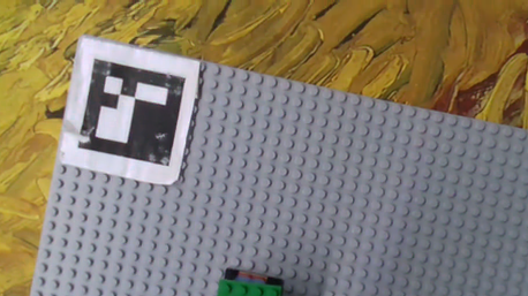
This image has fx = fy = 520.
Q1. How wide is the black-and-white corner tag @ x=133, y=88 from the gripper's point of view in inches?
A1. ~2.6 inches

